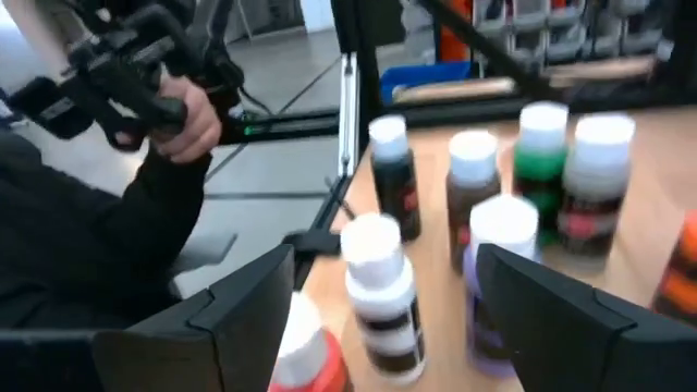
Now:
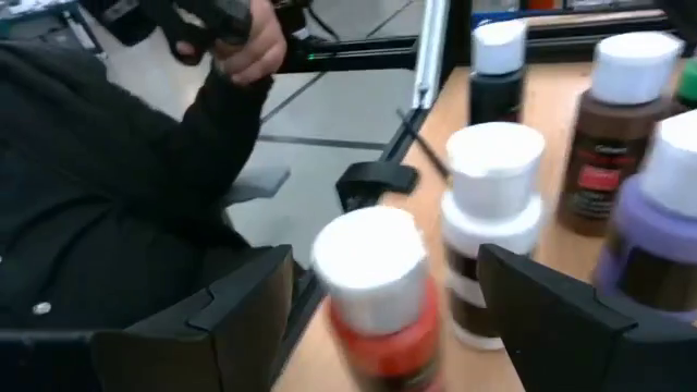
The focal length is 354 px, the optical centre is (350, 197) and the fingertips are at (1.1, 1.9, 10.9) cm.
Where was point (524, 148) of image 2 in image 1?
[389, 238]
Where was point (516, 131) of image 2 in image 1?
[384, 224]
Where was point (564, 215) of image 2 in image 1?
[455, 263]
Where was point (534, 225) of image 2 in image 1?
[409, 288]
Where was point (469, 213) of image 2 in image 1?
[361, 287]
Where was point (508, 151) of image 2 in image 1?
[379, 242]
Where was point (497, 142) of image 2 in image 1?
[371, 234]
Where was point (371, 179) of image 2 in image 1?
[305, 248]
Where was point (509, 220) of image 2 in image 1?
[388, 288]
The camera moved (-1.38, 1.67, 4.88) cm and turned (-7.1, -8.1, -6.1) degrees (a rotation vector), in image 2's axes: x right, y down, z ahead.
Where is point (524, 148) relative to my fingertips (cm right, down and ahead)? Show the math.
Same point in image 1: (389, 238)
Lens distortion: small
With the camera's turn undone = (389, 238) rotated by (7.1, 8.1, 6.1) degrees = (438, 201)
Parallax in x = 438 - 524 = -86 px
Pixels from centre = 438 - 350 = 88 px
Depth = (focal length * move right - pixels from centre * move ahead) / parallax = (354 * (-1.38) - 88 * 4.88) / (-86) = (-488.52 - 429.44) / (-86) = -917.96 / (-86) = 10.7 cm
Right of the camera = (x - centre x) * depth / focal length = (524 - 350) * 10.7 / 354 = 5.3 cm
Down from the camera = (y - centre y) * depth / focal length = (148 - 197) * 10.7 / 354 = -1.5 cm
From the fingertips = (right, down, depth) - fingertips = (5.3, -1.5, 10.7) - (1.1, 1.9, 10.9) = (4.2, -3.4, -0.2) cm
Between the fingers? no
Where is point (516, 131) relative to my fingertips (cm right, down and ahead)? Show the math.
Same point in image 1: (384, 224)
Lens distortion: small
With the camera's turn undone = (384, 224) rotated by (7.1, 8.1, 6.1) degrees = (435, 186)
Parallax in x = 435 - 516 = -81 px
Pixels from centre = 435 - 350 = 85 px
Depth = (focal length * move right - pixels from centre * move ahead) / parallax = (354 * (-1.38) - 85 * 4.88) / (-81) = (-488.52 - 414.8) / (-81) = -903.32 / (-81) = 11.2 cm
Right of the camera = (x - centre x) * depth / focal length = (516 - 350) * 11.2 / 354 = 5.3 cm
Down from the camera = (y - centre y) * depth / focal length = (131 - 197) * 11.2 / 354 = -2.1 cm
From the fingertips = (right, down, depth) - fingertips = (5.3, -2.1, 11.2) - (1.1, 1.9, 10.9) = (4.2, -4.0, 0.3) cm
Between the fingers? no
